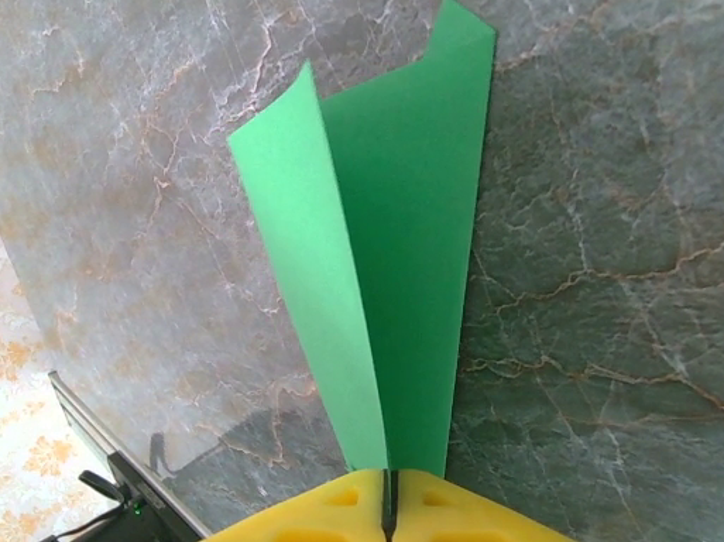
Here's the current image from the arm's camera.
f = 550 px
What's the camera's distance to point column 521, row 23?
~89 mm
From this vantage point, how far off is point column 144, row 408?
~379 mm
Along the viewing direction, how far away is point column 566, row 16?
~84 mm
